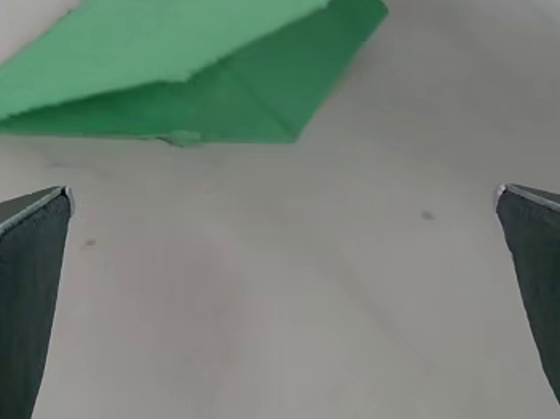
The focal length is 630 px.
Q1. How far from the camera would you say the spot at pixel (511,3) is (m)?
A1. 0.311 metres

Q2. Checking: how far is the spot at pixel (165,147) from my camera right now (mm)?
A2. 182 millimetres

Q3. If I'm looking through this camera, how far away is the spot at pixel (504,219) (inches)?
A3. 4.0 inches

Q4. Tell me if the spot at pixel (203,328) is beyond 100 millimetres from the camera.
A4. yes

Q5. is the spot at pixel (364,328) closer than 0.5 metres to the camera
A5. yes

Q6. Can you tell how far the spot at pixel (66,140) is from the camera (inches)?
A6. 6.6 inches

